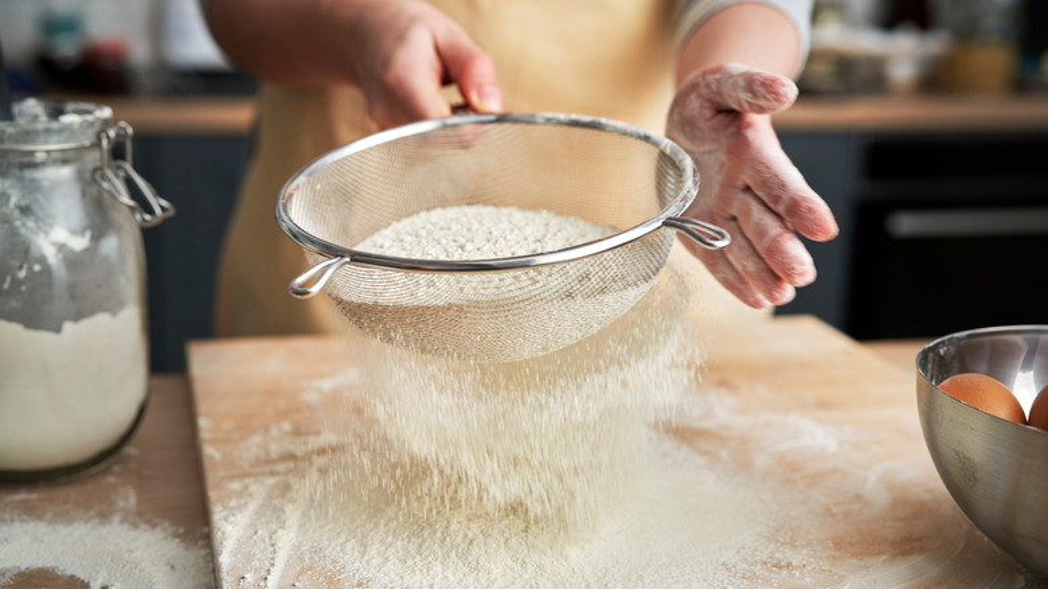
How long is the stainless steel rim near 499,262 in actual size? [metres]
0.221
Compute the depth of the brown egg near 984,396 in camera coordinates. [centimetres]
76.7
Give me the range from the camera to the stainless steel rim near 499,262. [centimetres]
73.7
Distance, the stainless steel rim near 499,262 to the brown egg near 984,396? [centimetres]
26.4
